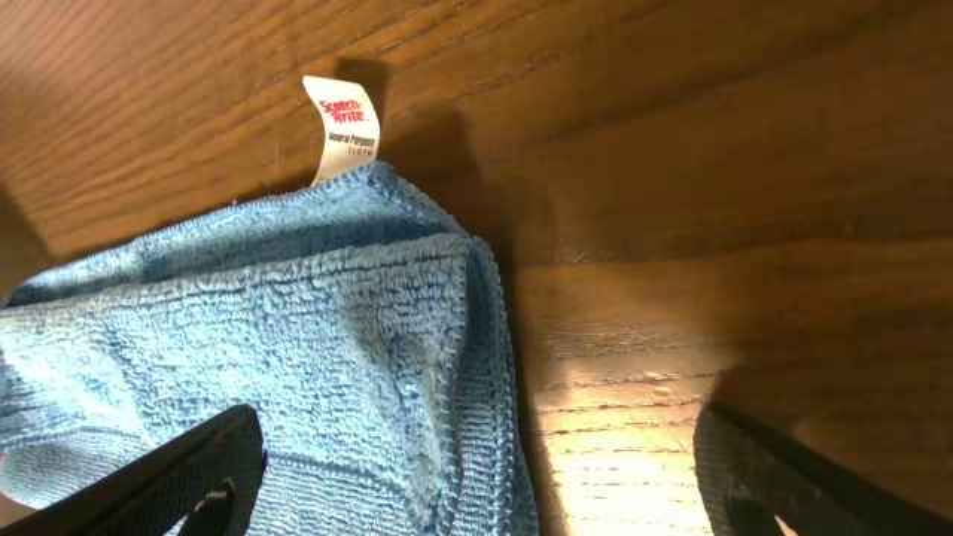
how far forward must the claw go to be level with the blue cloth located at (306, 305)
about 3.4 centimeters
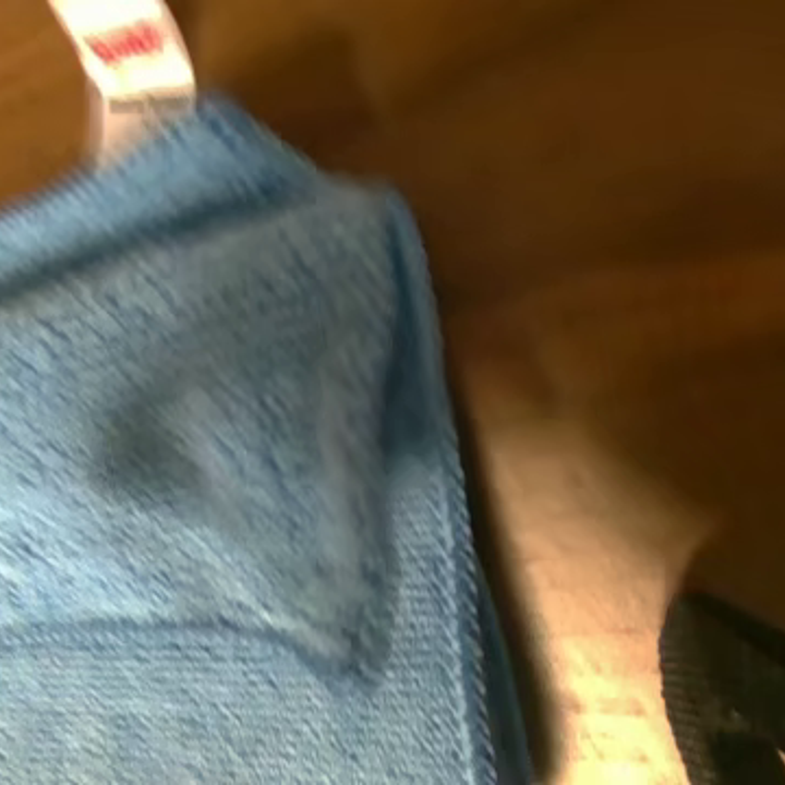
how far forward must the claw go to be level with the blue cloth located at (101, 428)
about 4.2 centimeters
